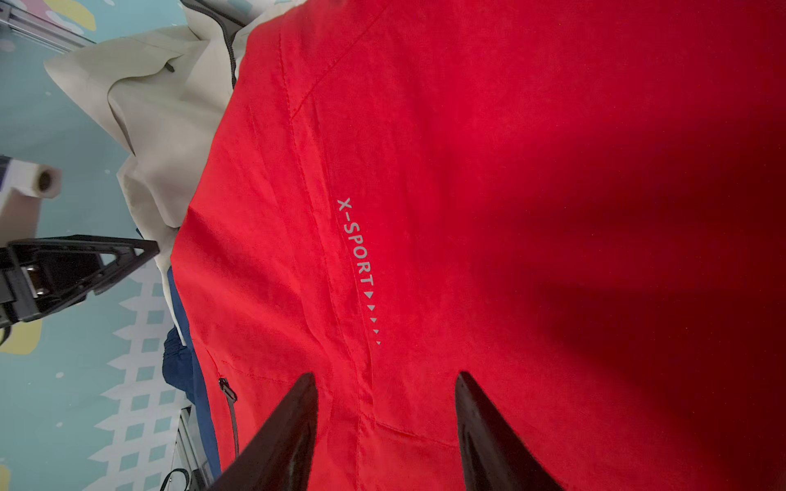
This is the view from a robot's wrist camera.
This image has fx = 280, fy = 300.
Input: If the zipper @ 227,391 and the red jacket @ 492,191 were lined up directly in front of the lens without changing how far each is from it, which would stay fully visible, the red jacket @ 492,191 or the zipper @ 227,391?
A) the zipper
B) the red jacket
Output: B
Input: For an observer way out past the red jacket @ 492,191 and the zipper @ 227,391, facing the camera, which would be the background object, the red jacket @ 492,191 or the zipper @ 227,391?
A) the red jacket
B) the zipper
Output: A
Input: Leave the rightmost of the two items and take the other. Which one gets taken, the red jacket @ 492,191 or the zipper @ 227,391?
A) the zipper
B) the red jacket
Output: A
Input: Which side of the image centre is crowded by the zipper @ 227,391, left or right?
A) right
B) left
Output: B
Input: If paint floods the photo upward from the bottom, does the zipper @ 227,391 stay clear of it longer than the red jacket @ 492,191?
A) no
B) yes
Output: A
